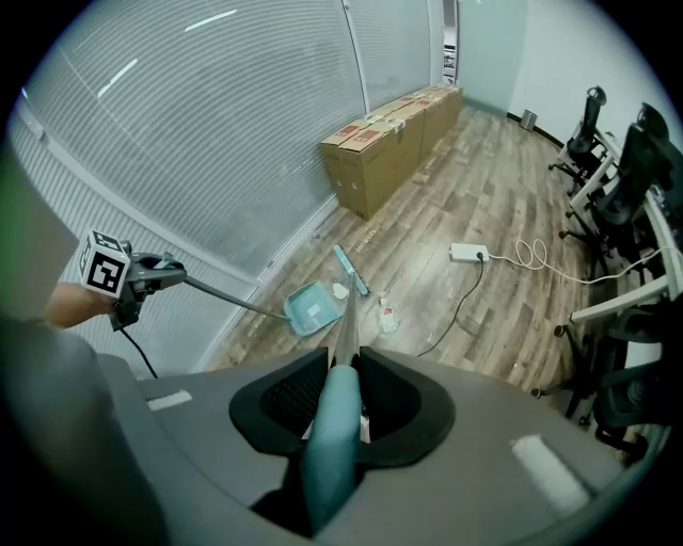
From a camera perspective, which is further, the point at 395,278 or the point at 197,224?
the point at 395,278

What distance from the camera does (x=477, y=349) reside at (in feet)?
1.934

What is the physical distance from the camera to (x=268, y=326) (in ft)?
2.750

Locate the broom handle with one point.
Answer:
(326,449)

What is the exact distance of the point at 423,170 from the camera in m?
1.064

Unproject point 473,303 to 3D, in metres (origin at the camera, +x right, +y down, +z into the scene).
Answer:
(0.649, 0.167, 0.671)

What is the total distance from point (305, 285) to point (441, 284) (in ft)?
2.318

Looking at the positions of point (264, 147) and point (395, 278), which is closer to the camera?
point (264, 147)

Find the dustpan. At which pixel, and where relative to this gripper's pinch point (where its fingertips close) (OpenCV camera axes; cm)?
[312, 306], offset (-15.9, 14.0, 72.2)

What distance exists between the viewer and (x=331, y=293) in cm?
83.9

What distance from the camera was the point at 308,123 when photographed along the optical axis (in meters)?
0.586

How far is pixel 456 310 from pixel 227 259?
1.131m

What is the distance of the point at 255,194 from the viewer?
0.623 metres

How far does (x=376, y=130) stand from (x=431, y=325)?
964mm

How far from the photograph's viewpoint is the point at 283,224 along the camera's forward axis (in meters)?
0.852

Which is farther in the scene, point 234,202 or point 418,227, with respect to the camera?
point 418,227

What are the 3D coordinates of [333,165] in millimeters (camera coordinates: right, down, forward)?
(-52, -542, 751)

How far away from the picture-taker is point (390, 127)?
61.1 cm

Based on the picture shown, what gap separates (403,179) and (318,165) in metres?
0.607
